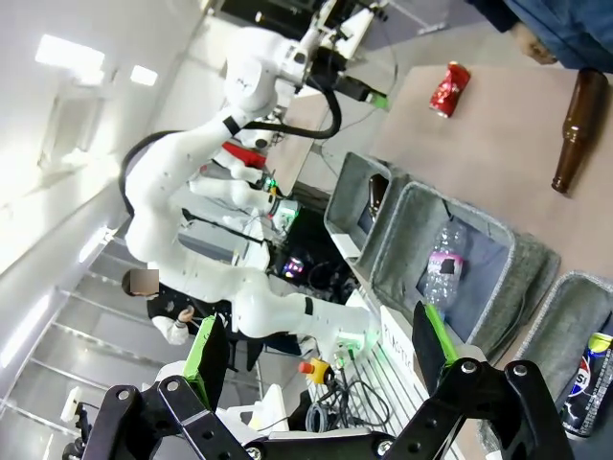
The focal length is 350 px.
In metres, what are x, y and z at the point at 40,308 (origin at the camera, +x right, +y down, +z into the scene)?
(-2.418, 0.647, 2.474)

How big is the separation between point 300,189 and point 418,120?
48.86 inches

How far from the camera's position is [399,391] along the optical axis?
30.41 inches

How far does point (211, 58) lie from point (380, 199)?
4.649 m

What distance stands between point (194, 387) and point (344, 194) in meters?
0.859

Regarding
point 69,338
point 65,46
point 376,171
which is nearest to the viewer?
point 376,171

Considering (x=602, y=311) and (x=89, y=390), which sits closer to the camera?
(x=602, y=311)

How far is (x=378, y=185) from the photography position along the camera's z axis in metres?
0.831

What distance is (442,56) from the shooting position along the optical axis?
2172 mm

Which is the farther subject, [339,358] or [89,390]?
[89,390]

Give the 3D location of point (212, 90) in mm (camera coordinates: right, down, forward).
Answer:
(-1360, -2104, 4604)

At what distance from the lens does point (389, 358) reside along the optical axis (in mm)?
848

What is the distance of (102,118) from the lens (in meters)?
2.897

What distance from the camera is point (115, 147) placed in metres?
3.440

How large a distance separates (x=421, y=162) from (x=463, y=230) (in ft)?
0.861

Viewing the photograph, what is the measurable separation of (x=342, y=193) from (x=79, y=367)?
283.3 centimetres

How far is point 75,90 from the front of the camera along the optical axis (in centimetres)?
220.7

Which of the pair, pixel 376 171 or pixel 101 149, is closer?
pixel 376 171

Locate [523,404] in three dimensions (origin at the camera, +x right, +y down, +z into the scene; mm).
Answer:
(61, 47, 77)

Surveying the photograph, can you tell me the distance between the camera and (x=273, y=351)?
2910mm

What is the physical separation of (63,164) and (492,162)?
3.075 m

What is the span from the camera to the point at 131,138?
12.757 ft

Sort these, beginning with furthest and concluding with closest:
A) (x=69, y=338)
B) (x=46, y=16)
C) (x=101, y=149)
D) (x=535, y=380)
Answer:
(x=101, y=149) → (x=69, y=338) → (x=46, y=16) → (x=535, y=380)
